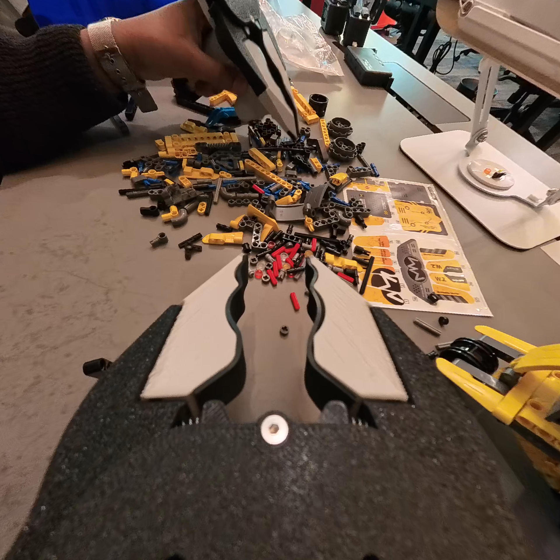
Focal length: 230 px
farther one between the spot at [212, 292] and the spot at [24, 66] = spot at [24, 66]
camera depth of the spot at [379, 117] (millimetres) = 399
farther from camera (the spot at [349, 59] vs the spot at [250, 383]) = spot at [349, 59]
